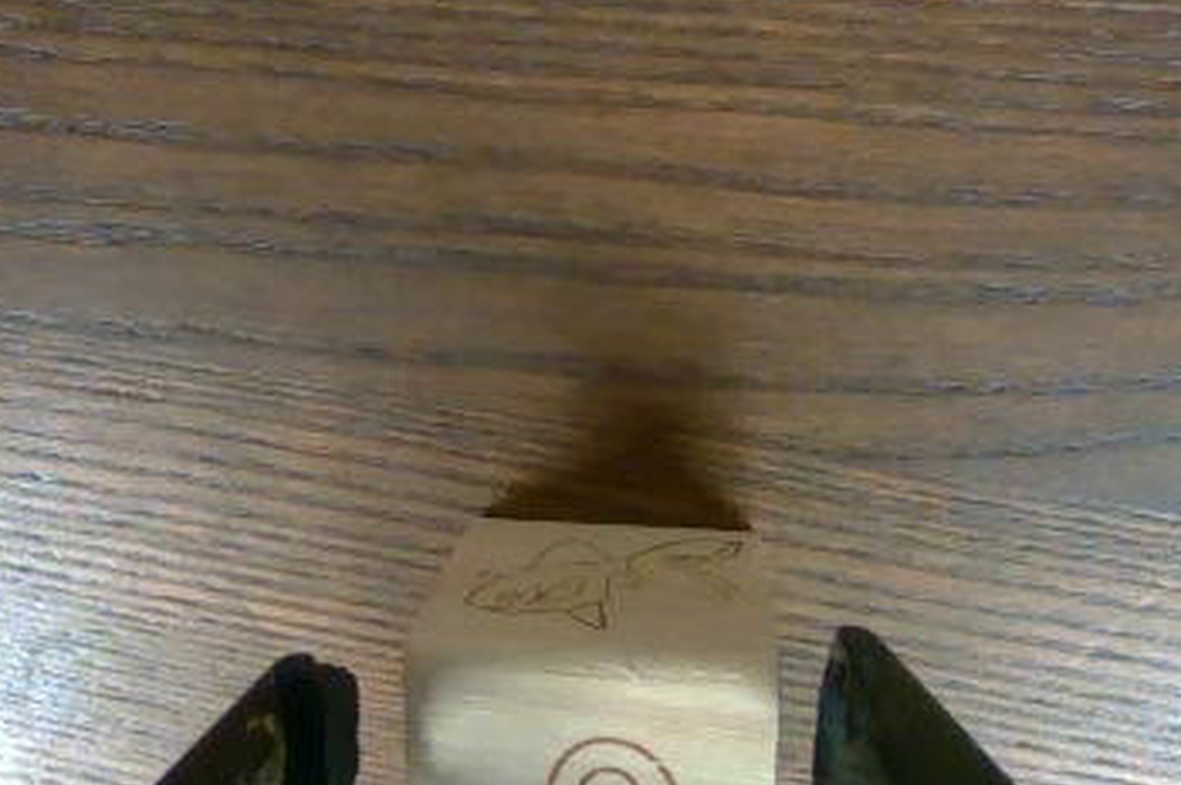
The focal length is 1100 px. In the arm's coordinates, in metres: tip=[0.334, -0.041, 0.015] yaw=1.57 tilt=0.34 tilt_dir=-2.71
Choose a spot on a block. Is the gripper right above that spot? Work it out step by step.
Block: pixel (593, 641)
Where the gripper would land: (535, 712)
Offset right in the image ≈ 0.005 m
Offset up in the image ≈ 0.010 m
Image right, in the arm's axes = (cos(yaw), sin(yaw)) = (cos(1.57), sin(1.57)) = (0.001, 1.000)
Image up, in the arm's axes = (-sin(yaw), cos(yaw)) = (-1.000, 0.001)
Move = offset right * image right + offset up * image up = 0.005 * (0.001, 1.000) + 0.010 * (-1.000, 0.001) = (-0.010, 0.005) m
Target = tip + move = (0.334, -0.041) + (-0.010, 0.005) = (0.324, -0.036) m
Length of the move = sqrt((-0.010)^2 + 0.005^2) = 0.011 m
Lined up (within 0.02 m)? 0.011 < 0.02, so yes
